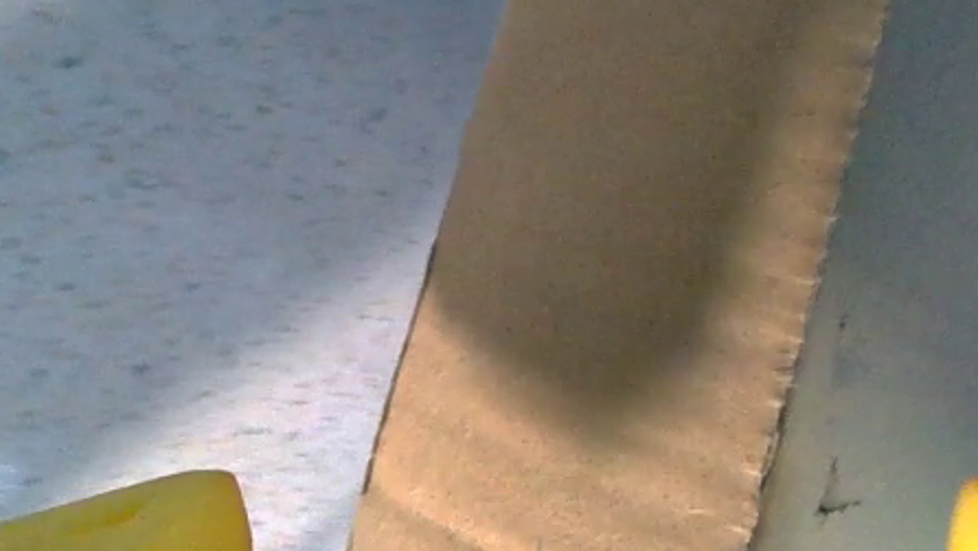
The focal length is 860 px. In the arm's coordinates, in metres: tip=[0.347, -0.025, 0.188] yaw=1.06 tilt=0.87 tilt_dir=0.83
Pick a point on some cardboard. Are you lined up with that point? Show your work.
Cardboard: pixel (762, 42)
Spot straight below the gripper: (594, 521)
Gap right in the picture ≈ 0.035 m
Gap up in the picture ≈ 0.042 m
Picture right, in the arm's axes = (cos(yaw), sin(yaw)) = (cos(1.06), sin(1.06)) = (0.489, 0.872)
Picture up, in the arm's axes = (-sin(yaw), cos(yaw)) = (-0.872, 0.489)
Move = gap right * picture right + gap up * picture up = 0.035 * (0.489, 0.872) + 0.042 * (-0.872, 0.489) = (-0.020, 0.051) m
New position = tip + move = (0.347, -0.025) + (-0.020, 0.051) = (0.327, 0.026) m
Length of the move = sqrt((-0.020)^2 + 0.051^2) = 0.055 m
Lined up (within 0.02 m)? 0.055 >= 0.02, so no
